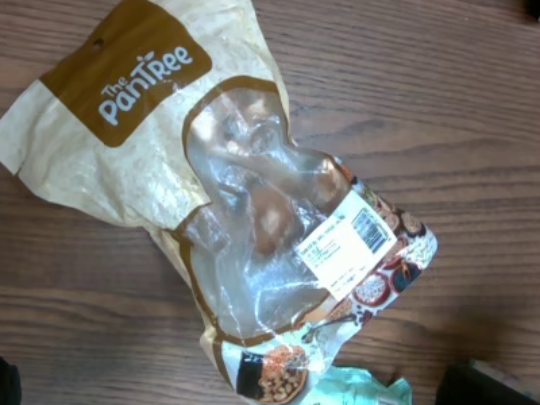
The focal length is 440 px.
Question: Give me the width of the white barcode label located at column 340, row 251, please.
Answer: 46 mm.

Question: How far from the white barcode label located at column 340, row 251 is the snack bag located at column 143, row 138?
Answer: 117 mm.

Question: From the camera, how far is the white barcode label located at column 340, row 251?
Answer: 233 mm.

